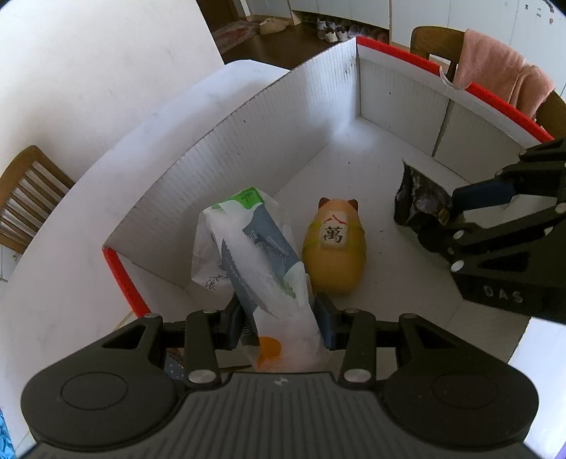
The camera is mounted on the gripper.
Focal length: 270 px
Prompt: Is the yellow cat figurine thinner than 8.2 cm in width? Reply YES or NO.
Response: YES

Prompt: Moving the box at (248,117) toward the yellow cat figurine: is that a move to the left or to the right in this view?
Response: Right

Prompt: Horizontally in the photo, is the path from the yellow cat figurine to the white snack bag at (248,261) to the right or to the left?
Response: Left

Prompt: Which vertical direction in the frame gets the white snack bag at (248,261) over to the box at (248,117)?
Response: Up

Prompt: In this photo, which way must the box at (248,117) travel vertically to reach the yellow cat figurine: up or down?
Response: Down

